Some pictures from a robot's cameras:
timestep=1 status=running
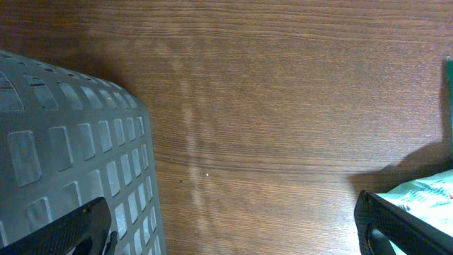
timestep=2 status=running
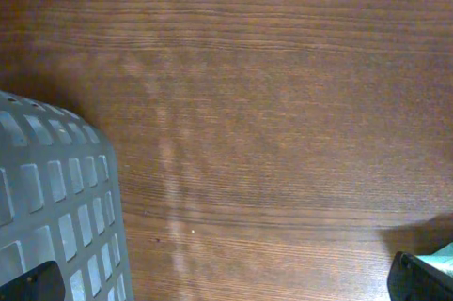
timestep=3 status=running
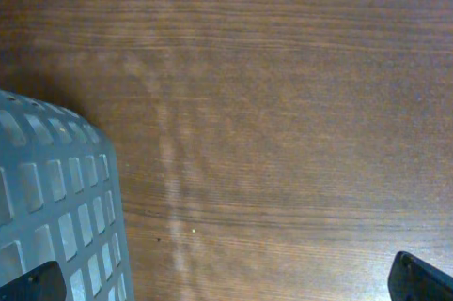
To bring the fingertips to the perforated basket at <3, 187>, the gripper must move ten centimetres left, zero centimetres up and five centimetres forward.
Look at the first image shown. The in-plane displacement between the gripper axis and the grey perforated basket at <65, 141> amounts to ten centimetres left and zero centimetres up.
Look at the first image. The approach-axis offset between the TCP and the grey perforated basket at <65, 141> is five centimetres.
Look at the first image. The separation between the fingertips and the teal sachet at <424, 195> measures twenty-six centimetres.
